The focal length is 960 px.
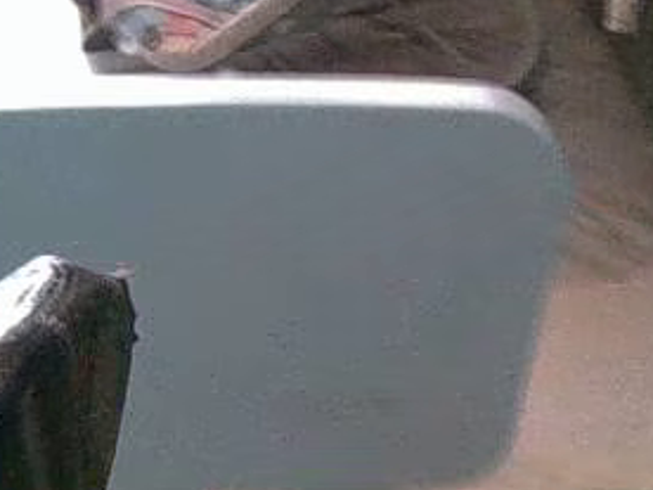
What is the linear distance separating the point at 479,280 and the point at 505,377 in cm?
4.9

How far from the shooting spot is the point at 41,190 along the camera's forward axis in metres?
0.365

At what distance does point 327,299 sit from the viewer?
0.382 meters

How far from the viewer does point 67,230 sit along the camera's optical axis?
0.372m

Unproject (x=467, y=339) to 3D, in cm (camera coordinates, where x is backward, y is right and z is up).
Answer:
(-38.8, 5.7, -3.9)

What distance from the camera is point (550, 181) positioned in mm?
354

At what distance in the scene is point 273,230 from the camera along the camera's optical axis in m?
0.368

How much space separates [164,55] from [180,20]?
0.128 m

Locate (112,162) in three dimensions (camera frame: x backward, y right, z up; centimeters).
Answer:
(-36.0, -7.9, 3.0)

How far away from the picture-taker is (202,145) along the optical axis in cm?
35.5

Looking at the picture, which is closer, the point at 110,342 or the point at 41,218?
the point at 110,342

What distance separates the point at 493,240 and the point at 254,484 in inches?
6.24

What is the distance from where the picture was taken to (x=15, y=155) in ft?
1.181

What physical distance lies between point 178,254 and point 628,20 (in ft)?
3.136

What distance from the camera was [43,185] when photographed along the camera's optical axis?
1.197 feet

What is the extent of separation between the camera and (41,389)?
77 mm

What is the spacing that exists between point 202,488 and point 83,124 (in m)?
0.175

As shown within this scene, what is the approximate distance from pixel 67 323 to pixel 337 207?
282 mm

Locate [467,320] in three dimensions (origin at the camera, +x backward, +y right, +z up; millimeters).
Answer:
(-383, 57, -31)
